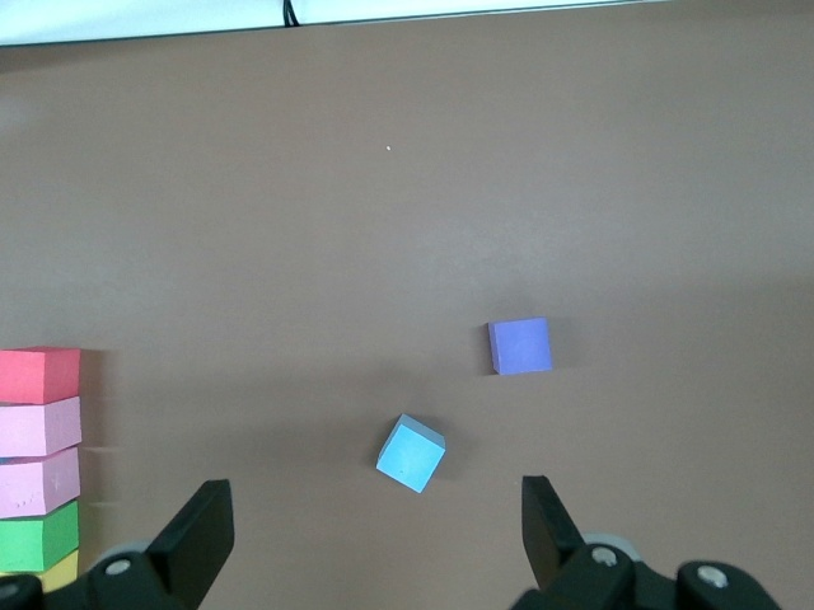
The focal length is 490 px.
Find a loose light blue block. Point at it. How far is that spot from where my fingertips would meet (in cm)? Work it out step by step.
Where the fingertips would meet: pixel (377, 486), depth ≈ 16.4 cm
Loose light blue block: pixel (410, 454), depth ≈ 56.4 cm
Ahead = object depth − fingertip depth = 56.4 − 16.4 = 40.0 cm
Right of the fingertips ≈ 1.1 cm
Down from the fingertips ≈ 10.9 cm
Distance = √(ahead² + right² + down²) = √(40.0² + 1.1² + 10.9²) = 41.5 cm
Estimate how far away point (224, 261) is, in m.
0.628
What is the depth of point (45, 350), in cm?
60.4
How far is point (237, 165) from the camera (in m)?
0.628
